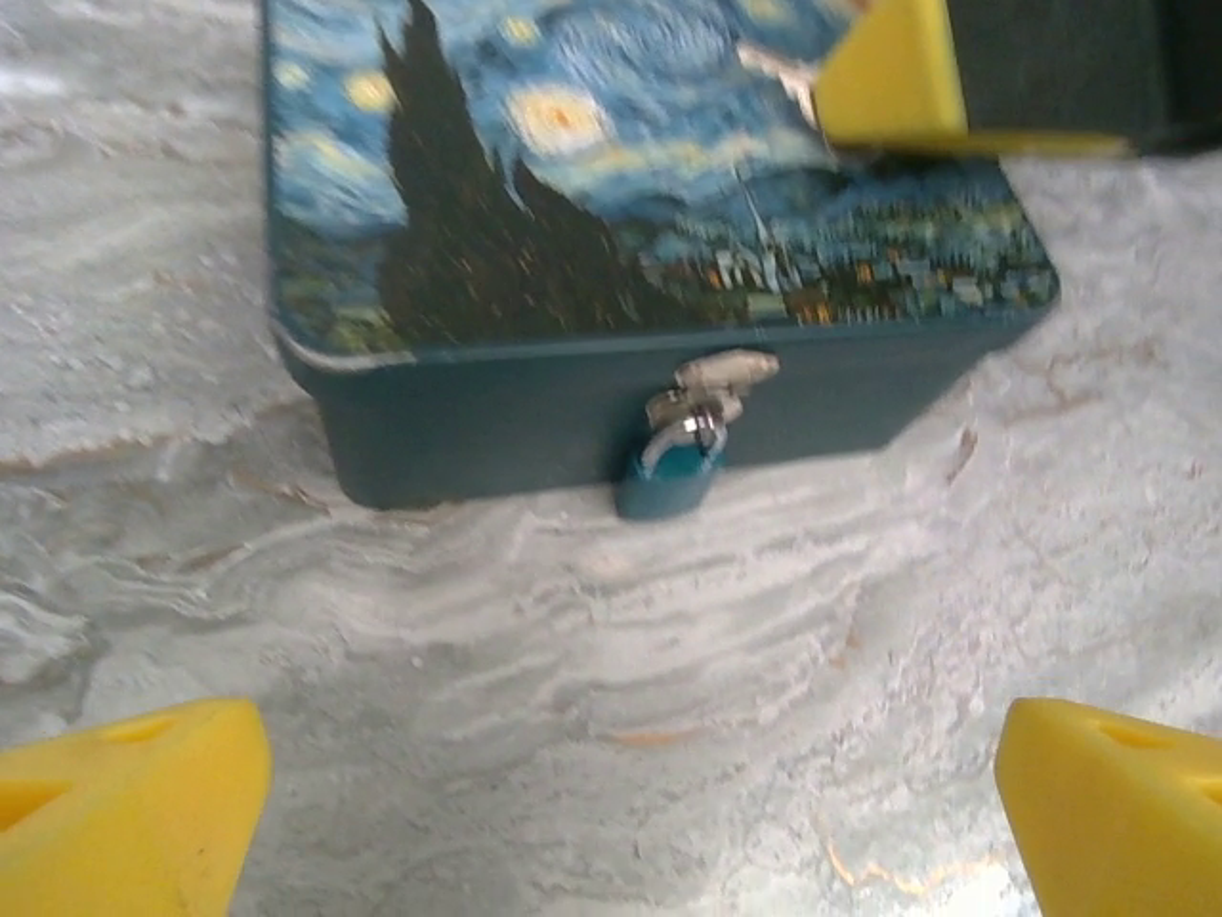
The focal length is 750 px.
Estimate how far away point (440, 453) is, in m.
0.171
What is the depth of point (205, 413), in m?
0.198
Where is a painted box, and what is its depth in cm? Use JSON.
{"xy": [631, 191], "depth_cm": 16.0}
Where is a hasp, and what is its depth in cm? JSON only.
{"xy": [720, 375], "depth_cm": 15.8}
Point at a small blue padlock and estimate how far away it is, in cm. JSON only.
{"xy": [673, 476], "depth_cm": 18.6}
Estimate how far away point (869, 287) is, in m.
0.164
